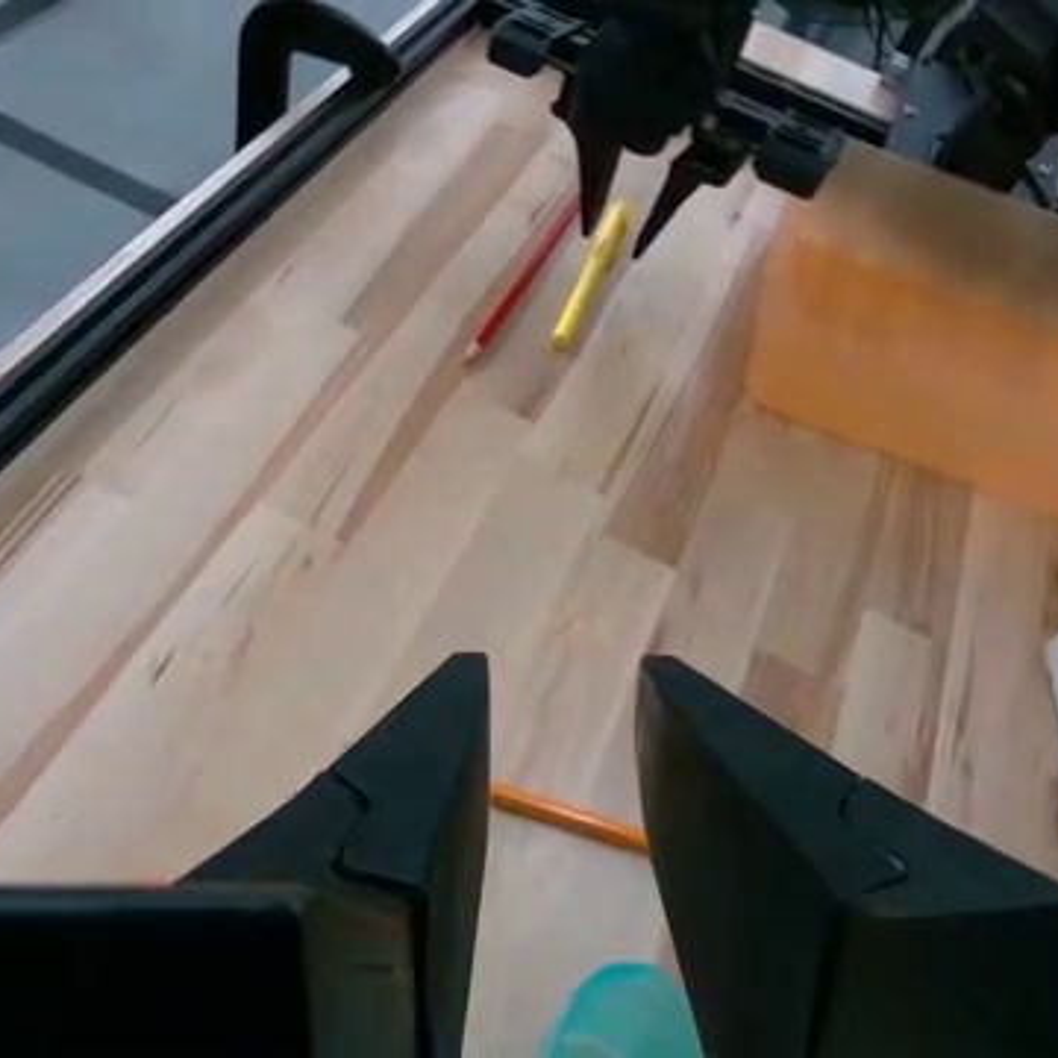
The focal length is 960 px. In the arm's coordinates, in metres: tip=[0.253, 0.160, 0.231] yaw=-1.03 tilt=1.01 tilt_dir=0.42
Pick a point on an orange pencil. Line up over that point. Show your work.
Orange pencil: at (515, 797)
Going straight down, the gripper lands at: (383, 1053)
Error right in the image ≈ 0.043 m
Error up in the image ≈ 0.087 m
Image right, in the arm's axes = (cos(yaw), sin(yaw)) = (cos(-1.03), sin(-1.03)) = (0.515, -0.857)
Image up, in the arm's axes = (-sin(yaw), cos(yaw)) = (0.857, 0.515)
Move = error right × image right + error up × image up = 0.043 × (0.515, -0.857) + 0.087 × (0.857, 0.515) = (0.097, 0.008) m
New position = tip + move = (0.253, 0.160) + (0.097, 0.008) = (0.350, 0.168) m
Distance to move = √(0.097² + 0.008²) = 0.097 m
Lined up before moving (within 0.02 m)? 0.097 ≥ 0.02, so no
